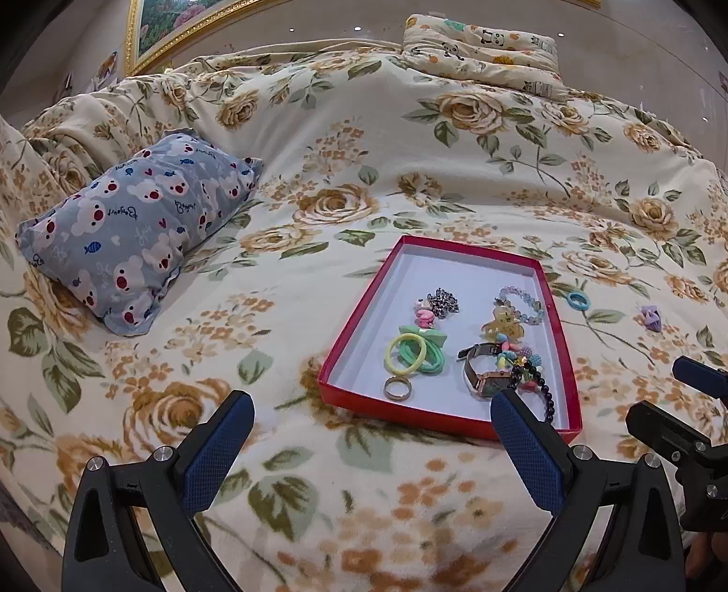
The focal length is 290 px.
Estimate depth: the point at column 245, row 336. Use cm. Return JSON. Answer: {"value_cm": 35.7}
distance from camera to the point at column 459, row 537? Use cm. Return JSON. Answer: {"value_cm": 13.1}
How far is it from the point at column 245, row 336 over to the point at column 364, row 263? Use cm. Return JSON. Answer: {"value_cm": 22.0}
